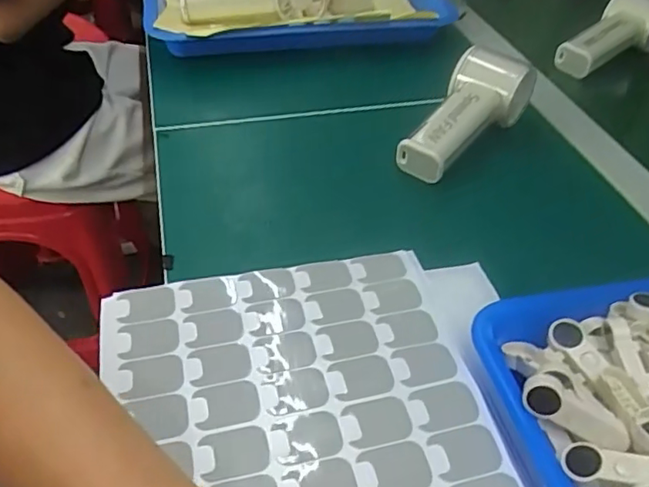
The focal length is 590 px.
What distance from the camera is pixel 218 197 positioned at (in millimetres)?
606

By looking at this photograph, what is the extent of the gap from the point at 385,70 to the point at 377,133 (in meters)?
0.173

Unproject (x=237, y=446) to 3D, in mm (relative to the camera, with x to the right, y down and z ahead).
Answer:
(-43, 101, 293)

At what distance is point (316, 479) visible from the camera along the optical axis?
28.1cm

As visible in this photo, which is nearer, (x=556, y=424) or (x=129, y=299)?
(x=556, y=424)

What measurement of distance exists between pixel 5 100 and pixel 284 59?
40.6 centimetres

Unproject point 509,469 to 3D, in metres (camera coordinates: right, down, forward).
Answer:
(0.089, 0.110, 0.286)

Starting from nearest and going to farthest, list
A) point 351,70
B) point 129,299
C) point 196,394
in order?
point 196,394
point 129,299
point 351,70

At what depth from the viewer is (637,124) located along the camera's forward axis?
2.348ft

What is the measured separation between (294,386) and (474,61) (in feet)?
1.077

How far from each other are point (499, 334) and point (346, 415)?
0.101 m

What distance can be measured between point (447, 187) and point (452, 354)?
1.085 ft

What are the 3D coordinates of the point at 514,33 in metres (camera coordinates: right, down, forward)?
(0.302, -0.334, 0.937)

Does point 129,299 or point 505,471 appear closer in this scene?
point 505,471

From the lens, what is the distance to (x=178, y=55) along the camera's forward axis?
605 millimetres

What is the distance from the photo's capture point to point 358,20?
59.1cm

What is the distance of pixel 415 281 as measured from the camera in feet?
1.238

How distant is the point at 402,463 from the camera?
28.9 cm

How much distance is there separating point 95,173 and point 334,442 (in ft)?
2.259

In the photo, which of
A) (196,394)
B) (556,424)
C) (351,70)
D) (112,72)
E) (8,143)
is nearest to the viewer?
(556,424)

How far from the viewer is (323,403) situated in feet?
1.023

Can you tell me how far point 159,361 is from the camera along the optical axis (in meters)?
0.328

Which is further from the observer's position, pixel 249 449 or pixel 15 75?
pixel 15 75
